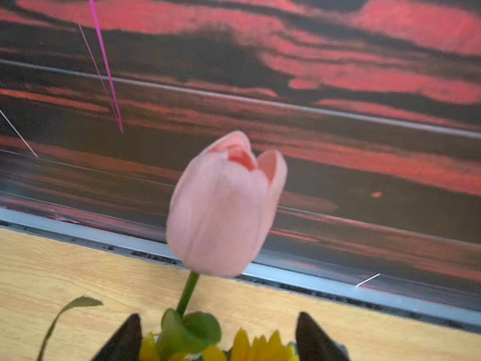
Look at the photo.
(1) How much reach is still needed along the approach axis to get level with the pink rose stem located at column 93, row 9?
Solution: 4.1 in.
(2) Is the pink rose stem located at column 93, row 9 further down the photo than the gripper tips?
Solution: No.
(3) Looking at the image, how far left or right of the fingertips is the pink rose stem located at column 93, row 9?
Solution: Looks like 2.8 in left.
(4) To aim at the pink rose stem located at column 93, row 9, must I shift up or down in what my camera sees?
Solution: Head up to aim at the pink rose stem located at column 93, row 9.
